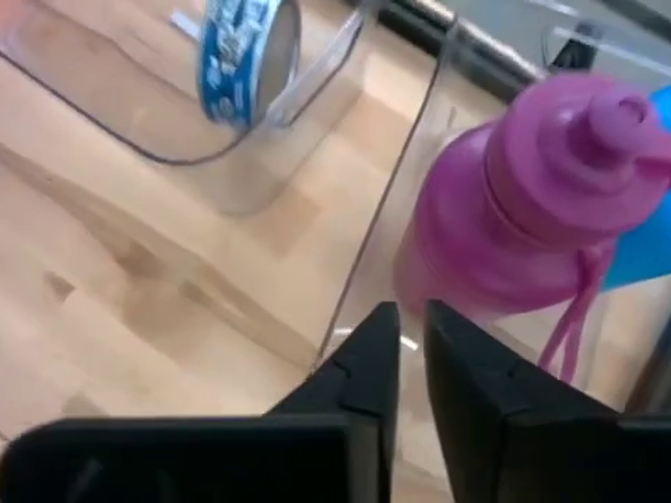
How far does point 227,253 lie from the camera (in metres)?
0.299

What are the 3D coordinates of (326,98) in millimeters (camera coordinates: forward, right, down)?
(322, -6, -108)

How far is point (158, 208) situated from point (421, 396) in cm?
20.4

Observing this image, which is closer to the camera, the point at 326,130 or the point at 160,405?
the point at 160,405

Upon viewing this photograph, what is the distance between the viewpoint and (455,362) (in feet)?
0.249

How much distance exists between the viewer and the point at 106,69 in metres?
0.334

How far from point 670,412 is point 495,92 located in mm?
234

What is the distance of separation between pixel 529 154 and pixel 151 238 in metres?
0.251

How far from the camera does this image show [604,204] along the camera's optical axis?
0.116 m

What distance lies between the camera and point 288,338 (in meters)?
0.285

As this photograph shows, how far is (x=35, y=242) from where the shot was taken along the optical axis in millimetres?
305

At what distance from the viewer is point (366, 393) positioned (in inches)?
2.54

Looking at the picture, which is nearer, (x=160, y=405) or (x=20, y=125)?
(x=160, y=405)

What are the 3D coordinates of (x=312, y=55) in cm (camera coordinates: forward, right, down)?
(33.1, -1.6, -14.2)

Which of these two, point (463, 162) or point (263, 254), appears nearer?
point (463, 162)

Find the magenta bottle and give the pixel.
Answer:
(519,222)

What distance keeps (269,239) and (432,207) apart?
16.1 cm

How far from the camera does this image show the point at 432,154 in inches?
12.12
